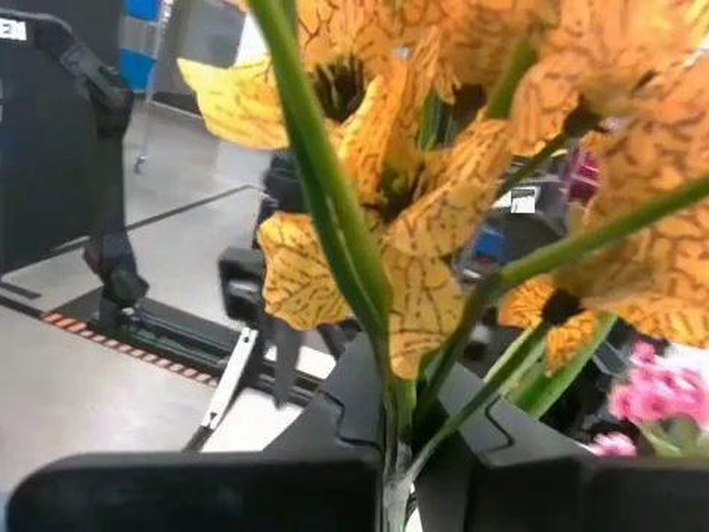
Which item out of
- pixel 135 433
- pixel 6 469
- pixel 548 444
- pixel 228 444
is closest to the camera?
pixel 548 444

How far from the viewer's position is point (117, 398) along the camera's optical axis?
1.816 metres

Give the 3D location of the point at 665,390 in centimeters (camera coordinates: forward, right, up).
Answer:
(39.2, 25.5, -10.3)

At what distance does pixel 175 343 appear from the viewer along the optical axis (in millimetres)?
790

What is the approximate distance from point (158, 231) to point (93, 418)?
75.87 inches

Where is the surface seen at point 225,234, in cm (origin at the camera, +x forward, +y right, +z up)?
(367.9, -100.2, 24.5)

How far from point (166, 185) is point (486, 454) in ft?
15.458

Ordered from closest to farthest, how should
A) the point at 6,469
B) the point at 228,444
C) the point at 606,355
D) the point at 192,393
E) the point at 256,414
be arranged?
1. the point at 228,444
2. the point at 256,414
3. the point at 6,469
4. the point at 192,393
5. the point at 606,355

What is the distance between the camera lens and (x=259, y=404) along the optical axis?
28.80 inches

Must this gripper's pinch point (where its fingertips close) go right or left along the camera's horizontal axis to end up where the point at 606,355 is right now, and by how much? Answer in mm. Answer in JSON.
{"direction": "right", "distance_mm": 1240}

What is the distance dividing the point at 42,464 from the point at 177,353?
1.087 meters

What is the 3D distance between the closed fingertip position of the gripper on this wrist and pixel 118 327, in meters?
0.779

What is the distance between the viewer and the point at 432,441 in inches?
2.93

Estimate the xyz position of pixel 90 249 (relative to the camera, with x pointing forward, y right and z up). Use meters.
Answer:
(0.722, -0.404, 0.026)

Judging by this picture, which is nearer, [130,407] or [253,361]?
[253,361]

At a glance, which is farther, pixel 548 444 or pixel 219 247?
pixel 219 247

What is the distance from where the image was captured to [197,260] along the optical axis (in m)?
3.096

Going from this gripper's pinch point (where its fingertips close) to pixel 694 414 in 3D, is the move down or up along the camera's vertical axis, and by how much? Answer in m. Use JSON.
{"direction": "down", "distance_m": 0.107}

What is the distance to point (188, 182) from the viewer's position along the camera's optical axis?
15.083ft

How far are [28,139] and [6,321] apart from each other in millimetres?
860

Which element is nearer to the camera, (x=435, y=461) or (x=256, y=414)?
(x=435, y=461)

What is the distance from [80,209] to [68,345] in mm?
1089

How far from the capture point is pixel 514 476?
49mm

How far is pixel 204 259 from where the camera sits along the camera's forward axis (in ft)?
10.364

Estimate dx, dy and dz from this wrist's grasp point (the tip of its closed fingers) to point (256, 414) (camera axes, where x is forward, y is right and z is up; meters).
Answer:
(0.599, -0.156, -0.202)

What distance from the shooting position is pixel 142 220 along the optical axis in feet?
11.376

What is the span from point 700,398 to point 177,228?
350.9cm
